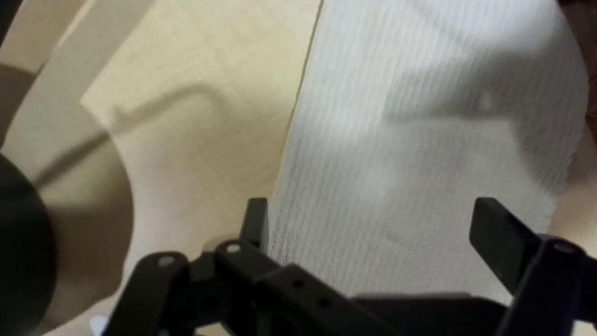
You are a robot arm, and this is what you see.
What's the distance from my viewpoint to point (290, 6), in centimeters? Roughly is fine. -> Close to 27 cm.
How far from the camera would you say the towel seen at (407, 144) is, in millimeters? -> 285 mm from the camera.
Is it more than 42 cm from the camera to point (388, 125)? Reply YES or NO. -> NO.
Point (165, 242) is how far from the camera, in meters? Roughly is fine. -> Approximately 0.29 m.
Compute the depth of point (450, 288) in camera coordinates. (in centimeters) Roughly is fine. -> Close to 30 cm.
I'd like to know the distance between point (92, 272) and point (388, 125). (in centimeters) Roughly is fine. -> I'd say 26 cm.
